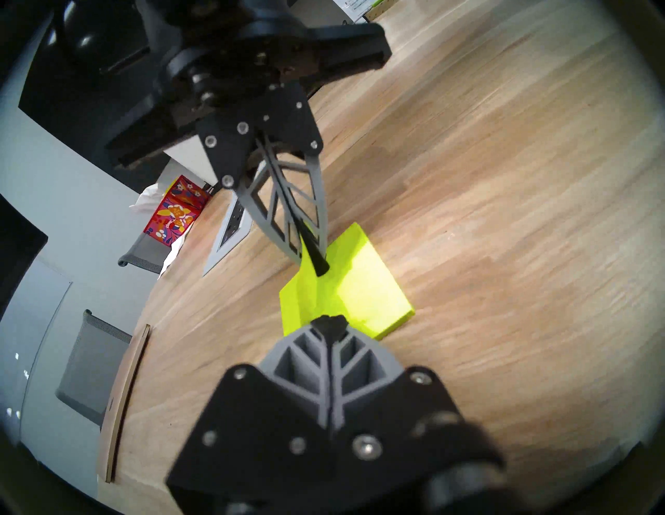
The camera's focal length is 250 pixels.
How far away does the spot at (115, 344) sit from the point where this was shot? [mm] Answer: Roughly 901 mm
I want to know how far the spot at (427, 299) is from the camera. [mm] Answer: Roughly 106 mm
The spot at (466, 337) or the spot at (414, 298), which one's closer? Answer: The spot at (466, 337)
Tell me which of the spot at (211, 61) and the spot at (227, 196) sits nearer to the lens. Answer: The spot at (211, 61)
distance camera the spot at (113, 300)
[mm] Answer: Roughly 1822 mm
how far between the spot at (466, 337) and the spot at (427, 299)
[mm] Answer: Roughly 23 mm
